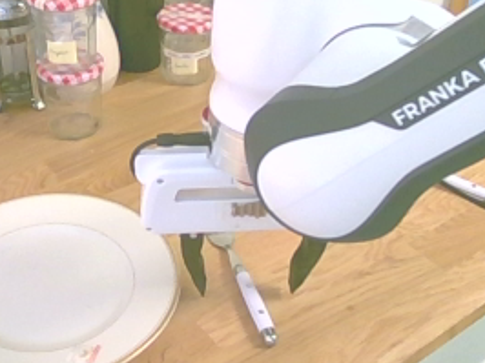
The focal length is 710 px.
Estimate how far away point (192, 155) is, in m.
0.567
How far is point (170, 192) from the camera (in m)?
0.576
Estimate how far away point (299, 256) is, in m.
0.638
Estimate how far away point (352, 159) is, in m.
0.365
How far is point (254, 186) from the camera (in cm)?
55.4
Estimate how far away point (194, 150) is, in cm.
56.5
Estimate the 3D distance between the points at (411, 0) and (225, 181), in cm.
19.8
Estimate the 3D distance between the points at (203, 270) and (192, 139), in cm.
15.1
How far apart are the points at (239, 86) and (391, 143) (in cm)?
14.9
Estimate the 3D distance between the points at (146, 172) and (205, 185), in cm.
4.8
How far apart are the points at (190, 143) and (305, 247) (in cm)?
15.6
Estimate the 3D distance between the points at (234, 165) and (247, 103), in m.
0.057
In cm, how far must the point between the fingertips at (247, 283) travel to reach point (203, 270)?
5.6
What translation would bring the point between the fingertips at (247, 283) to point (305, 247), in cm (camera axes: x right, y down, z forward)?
4.4, -4.0, -5.3
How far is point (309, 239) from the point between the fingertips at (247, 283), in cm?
8.9
